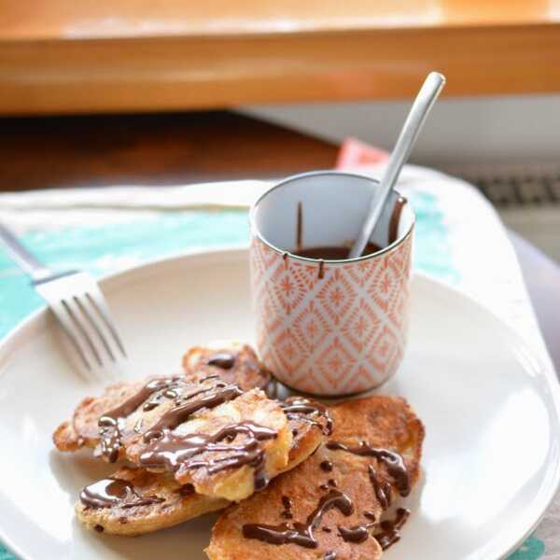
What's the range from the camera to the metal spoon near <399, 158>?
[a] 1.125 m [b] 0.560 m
[b] 0.560 m
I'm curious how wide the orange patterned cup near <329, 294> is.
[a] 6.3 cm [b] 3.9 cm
[a] 6.3 cm
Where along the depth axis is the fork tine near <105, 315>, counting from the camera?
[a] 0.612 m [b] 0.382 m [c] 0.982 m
[a] 0.612 m
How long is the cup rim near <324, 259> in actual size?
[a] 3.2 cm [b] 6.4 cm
[b] 6.4 cm
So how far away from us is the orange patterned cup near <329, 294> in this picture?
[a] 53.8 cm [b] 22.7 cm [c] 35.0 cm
[a] 53.8 cm
